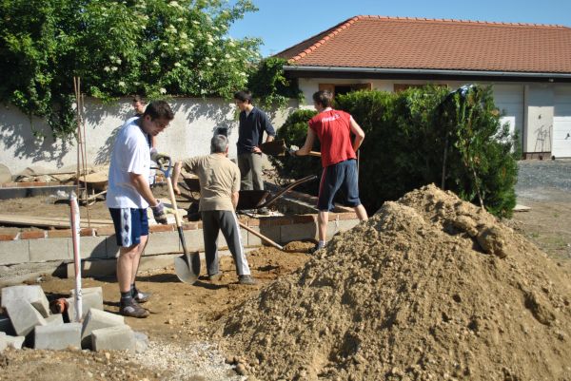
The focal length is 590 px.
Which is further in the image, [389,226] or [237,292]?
[237,292]

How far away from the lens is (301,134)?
10820 mm

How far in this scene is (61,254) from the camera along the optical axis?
6.08 metres

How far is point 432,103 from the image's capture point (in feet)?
25.7

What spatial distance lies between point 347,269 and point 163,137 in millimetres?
10055

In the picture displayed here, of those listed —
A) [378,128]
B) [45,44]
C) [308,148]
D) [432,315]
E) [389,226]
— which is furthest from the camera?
[45,44]

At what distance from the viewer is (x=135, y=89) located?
44.7 feet

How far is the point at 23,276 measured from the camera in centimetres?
593

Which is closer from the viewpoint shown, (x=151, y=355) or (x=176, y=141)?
(x=151, y=355)

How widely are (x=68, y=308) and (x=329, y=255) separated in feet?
6.89

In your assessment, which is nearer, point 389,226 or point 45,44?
point 389,226

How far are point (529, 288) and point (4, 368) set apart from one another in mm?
3471

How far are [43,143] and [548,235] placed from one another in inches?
402

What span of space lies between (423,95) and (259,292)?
4.37 metres

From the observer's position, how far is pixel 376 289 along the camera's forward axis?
13.6 ft

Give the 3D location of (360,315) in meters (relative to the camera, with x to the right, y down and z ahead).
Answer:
(0.51, 0.86, 4.03)

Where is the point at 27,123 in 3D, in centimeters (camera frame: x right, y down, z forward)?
(-555, -145, 1266)

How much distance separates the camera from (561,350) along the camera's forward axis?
3709 mm

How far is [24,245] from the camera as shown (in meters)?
5.96

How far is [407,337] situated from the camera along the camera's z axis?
375cm

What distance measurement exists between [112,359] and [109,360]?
0.03 meters

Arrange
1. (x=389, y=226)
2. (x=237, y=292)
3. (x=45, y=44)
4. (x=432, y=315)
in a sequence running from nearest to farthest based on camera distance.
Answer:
(x=432, y=315) < (x=389, y=226) < (x=237, y=292) < (x=45, y=44)

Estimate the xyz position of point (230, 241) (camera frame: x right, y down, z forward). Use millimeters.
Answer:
(-539, 506, 5801)
